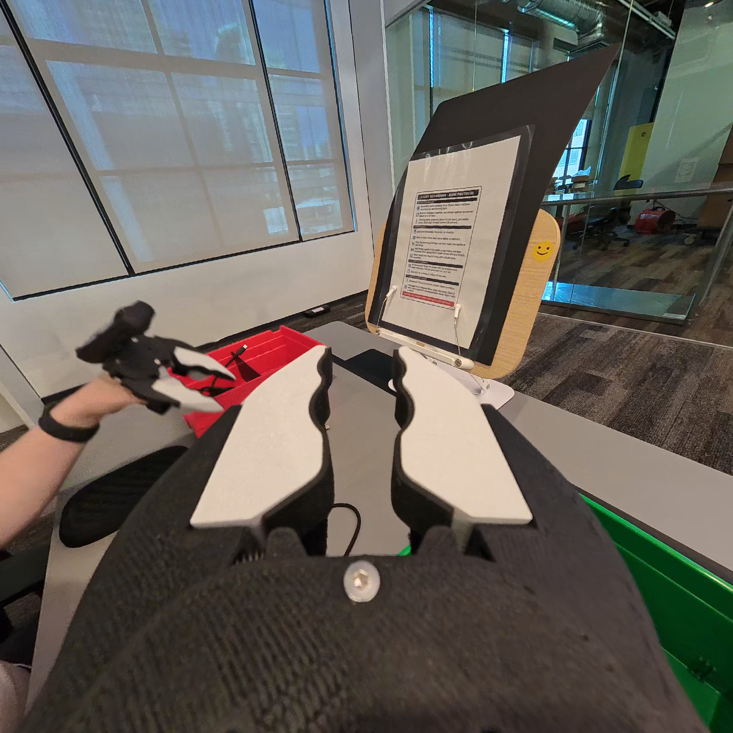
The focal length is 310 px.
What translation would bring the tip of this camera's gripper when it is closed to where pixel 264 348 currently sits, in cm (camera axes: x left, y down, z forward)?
(26.0, -3.9, 64.2)

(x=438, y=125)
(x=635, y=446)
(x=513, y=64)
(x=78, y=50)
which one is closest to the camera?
(x=635, y=446)

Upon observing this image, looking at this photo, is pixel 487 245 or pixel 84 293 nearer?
pixel 487 245

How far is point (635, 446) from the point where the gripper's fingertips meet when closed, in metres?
0.540

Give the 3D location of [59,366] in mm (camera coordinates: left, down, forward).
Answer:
(2325, -1, 2328)

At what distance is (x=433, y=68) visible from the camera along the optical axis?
142.51 inches

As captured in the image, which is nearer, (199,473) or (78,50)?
(199,473)

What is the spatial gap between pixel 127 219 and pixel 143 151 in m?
0.512

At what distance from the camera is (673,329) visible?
222.0 centimetres

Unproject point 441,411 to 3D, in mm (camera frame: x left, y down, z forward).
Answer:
(-22, 13, 91)

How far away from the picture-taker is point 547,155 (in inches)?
15.40

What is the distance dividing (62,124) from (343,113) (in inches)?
88.53

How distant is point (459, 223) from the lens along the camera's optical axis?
0.474 meters

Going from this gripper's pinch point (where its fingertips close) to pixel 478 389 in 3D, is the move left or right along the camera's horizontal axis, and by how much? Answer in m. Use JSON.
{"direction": "right", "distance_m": 0.231}

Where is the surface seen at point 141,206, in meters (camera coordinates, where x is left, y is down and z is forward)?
(1.749, -1.247, 2.394)

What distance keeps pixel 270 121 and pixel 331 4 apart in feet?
3.691

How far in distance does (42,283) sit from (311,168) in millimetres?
2427

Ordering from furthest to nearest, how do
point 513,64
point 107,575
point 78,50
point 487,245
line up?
1. point 513,64
2. point 78,50
3. point 487,245
4. point 107,575

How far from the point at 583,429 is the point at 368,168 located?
3647 mm

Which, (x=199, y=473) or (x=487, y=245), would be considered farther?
(x=487, y=245)

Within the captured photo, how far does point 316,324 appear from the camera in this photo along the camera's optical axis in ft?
10.481

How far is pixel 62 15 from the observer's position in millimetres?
1894

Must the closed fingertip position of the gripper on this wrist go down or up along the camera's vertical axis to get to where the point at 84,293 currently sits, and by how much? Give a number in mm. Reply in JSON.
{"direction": "up", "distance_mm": 536}

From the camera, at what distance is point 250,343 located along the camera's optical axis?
0.764 metres

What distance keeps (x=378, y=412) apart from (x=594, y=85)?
1.848 ft

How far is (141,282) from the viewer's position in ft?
8.143

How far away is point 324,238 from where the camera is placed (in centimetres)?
335.9
